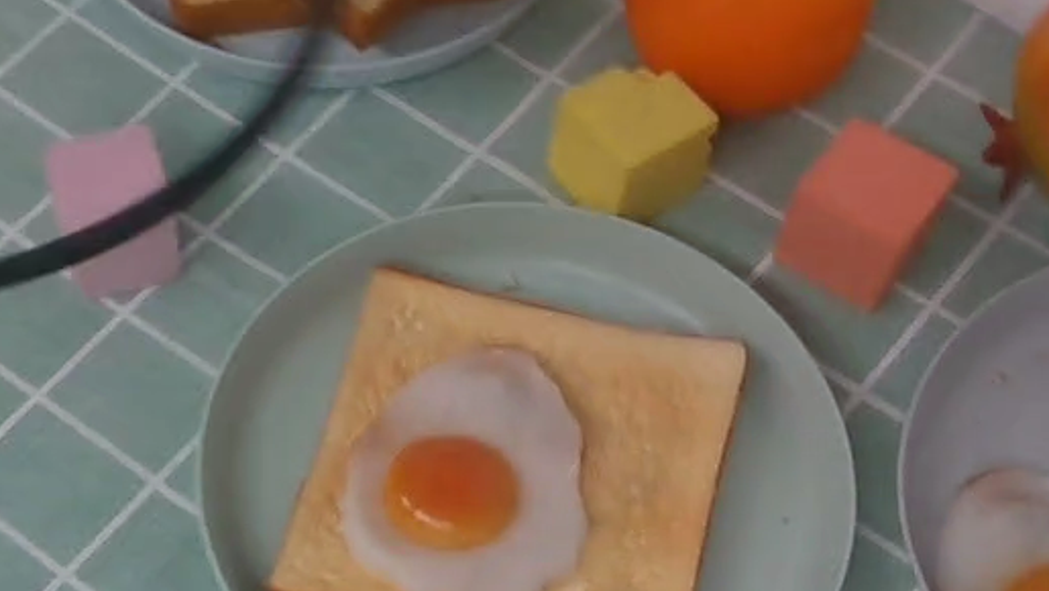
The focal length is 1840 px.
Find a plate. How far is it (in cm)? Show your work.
Position in the image: (581, 261)
Opposite edges: (200, 488), (854, 488)
Apparent span = 854 - 200 = 654 px
Real span ~ 18.8 cm
Distance = focal length * real span / apparent span = 1840 * 18.8 / 654 = 52.9 cm
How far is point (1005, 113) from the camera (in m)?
0.611
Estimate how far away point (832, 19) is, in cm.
57.4
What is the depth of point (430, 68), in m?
0.612
